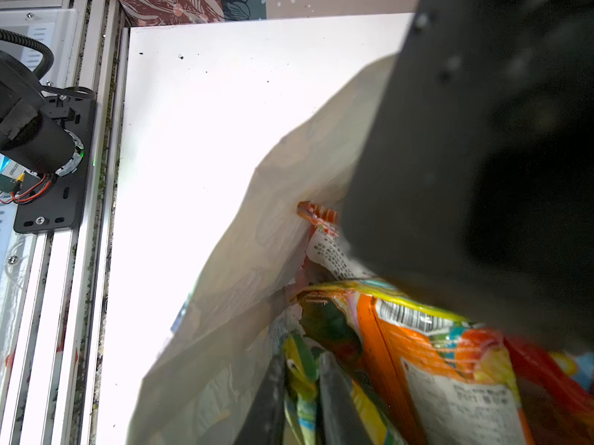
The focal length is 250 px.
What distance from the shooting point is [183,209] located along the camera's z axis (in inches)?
13.57

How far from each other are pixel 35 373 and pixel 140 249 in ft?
0.52

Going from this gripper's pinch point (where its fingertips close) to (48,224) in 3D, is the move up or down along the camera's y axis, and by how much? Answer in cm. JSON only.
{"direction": "up", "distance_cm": 4.7}

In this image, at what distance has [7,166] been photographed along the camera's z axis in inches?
13.42

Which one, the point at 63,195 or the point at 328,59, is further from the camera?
the point at 328,59

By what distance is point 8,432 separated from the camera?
0.27 m

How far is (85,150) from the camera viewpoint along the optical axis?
0.36 meters

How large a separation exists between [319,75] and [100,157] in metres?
0.36

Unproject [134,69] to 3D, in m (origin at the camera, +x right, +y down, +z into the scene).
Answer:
(-0.269, -0.238, 0.417)

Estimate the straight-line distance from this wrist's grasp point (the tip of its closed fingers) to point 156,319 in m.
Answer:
0.27

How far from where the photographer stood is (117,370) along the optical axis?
28.6cm

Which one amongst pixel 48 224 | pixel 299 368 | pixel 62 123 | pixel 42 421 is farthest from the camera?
pixel 62 123

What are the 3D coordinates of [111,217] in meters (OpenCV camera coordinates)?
(-0.254, -0.006, 0.347)

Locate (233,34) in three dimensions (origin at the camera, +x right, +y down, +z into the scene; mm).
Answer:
(-114, -316, 449)

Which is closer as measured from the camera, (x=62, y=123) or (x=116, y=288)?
(x=116, y=288)

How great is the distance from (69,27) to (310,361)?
637 mm

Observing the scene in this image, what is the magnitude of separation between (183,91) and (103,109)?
0.12m

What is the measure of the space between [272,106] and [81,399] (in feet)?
1.40

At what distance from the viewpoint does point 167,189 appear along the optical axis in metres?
0.35

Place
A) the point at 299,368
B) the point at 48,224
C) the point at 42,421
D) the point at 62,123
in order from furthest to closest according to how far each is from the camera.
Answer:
the point at 62,123, the point at 48,224, the point at 42,421, the point at 299,368

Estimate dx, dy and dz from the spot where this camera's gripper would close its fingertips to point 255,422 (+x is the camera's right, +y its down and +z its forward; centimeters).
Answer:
(-1.3, -0.3, -3.3)

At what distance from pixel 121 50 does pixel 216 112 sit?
0.715ft

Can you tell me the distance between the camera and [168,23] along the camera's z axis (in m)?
0.51

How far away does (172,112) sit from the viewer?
1.289 ft

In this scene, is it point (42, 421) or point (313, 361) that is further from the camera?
point (42, 421)

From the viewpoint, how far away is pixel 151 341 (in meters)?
0.29

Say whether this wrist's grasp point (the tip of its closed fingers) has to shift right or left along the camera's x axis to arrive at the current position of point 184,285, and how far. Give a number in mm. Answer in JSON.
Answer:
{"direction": "left", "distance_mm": 142}
